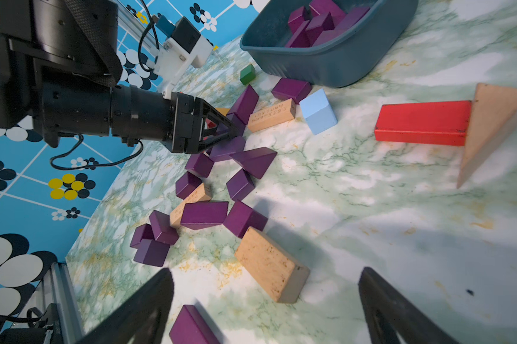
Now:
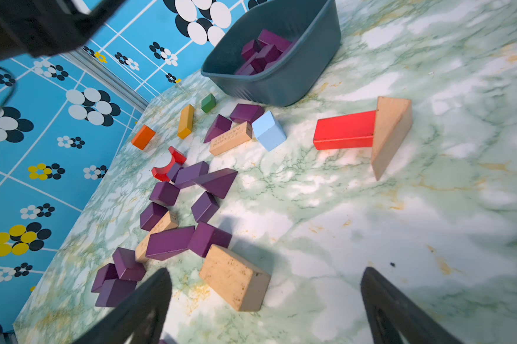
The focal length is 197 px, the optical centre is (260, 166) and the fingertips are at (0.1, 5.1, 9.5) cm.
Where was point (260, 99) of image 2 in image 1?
[309, 76]
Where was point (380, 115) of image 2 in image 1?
[480, 107]
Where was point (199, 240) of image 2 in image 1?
[236, 220]
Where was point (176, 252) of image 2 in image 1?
[209, 225]
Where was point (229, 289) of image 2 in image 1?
[267, 278]
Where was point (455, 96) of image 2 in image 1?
out of view
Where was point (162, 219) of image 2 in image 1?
[196, 189]
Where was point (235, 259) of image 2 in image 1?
[274, 247]
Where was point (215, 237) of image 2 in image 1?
[252, 219]
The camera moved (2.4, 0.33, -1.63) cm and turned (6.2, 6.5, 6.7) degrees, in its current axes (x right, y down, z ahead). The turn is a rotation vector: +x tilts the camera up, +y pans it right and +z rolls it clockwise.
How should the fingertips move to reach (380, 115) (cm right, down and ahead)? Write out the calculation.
Same point in image 1: (480, 107)
Lens distortion: small
With the camera's turn undone = (480, 107) rotated by (-6.2, -6.5, -6.7) degrees = (424, 114)
Disparity in x = 424 - 380 = 44 px
Pixels from centre = 424 - 260 = 164 px
Depth = (focal length * move right - pixels from centre * move ahead) / disparity = (197 * 2.4 - 164 * (-1.63)) / 44 = (472.8 - (-267.32)) / 44 = 740.12 / 44 = 16.8 cm
Right of the camera ~ 10.2 cm
Down from the camera ~ -4.1 cm
From the fingertips = (right, down, depth) - fingertips = (10.2, -4.1, 16.8) - (0.1, 5.1, 9.5) = (10.1, -9.2, 7.3) cm
Between the fingers? no
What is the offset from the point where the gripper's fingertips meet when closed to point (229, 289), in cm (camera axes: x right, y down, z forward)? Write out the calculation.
Same point in image 1: (267, 278)
Lens distortion: small
With the camera's turn undone = (267, 278) rotated by (-6.2, -6.5, -6.7) degrees = (260, 308)
Disparity in x = 260 - 229 = 31 px
Pixels from centre = 260 - 260 = 0 px
Depth = (focal length * move right - pixels from centre * move ahead) / disparity = (197 * 2.4 - 0 * (-1.63)) / 31 = (472.8 - 0) / 31 = 472.8 / 31 = 15.3 cm
Right of the camera ~ -2.4 cm
Down from the camera ~ 9.0 cm
From the fingertips = (right, down, depth) - fingertips = (-2.4, 9.0, 15.3) - (0.1, 5.1, 9.5) = (-2.5, 3.9, 5.8) cm
Between the fingers? no
